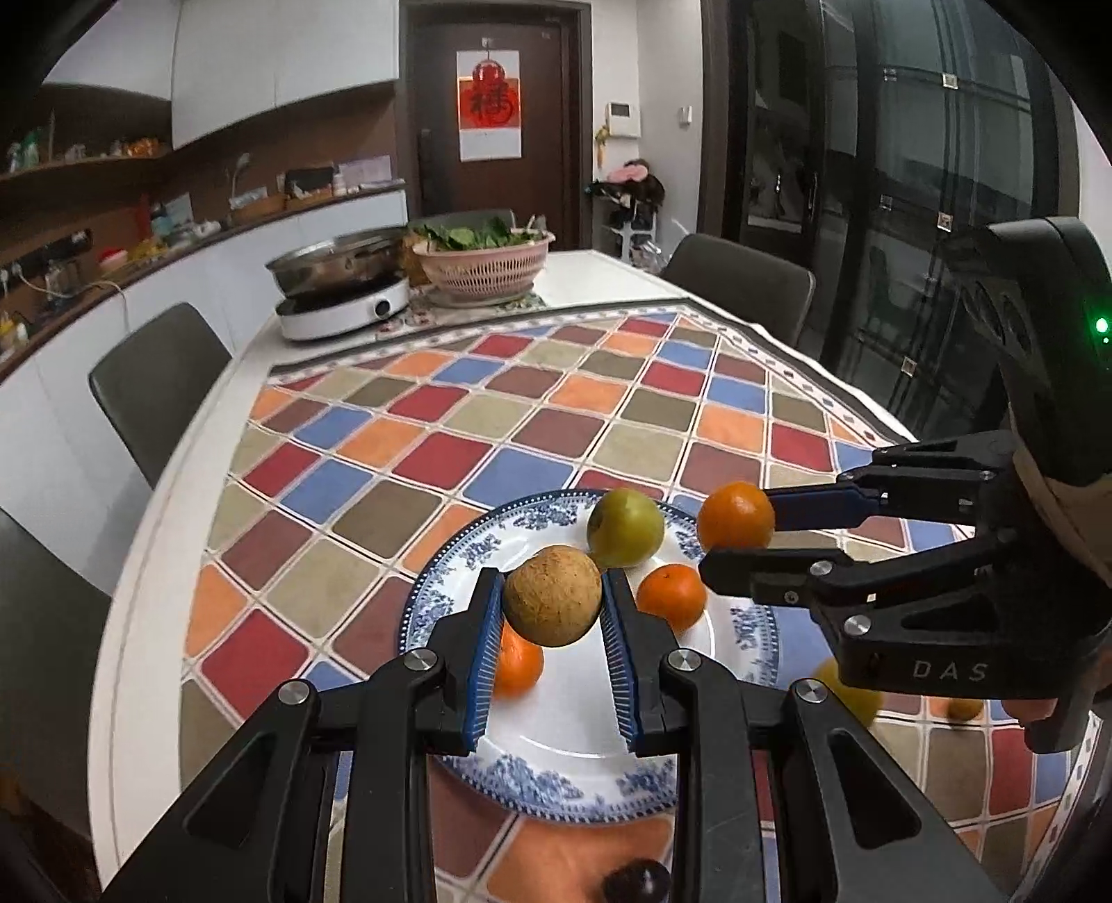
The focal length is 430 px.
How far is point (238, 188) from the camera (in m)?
1.232
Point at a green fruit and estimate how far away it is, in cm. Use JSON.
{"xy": [624, 526], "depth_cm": 24.3}
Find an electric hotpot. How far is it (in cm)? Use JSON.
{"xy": [341, 292], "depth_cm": 58.2}
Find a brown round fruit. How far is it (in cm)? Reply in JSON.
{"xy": [553, 605], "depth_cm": 10.3}
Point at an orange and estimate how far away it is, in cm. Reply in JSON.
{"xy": [735, 516], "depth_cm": 14.2}
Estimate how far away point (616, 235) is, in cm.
192.9
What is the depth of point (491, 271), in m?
0.615
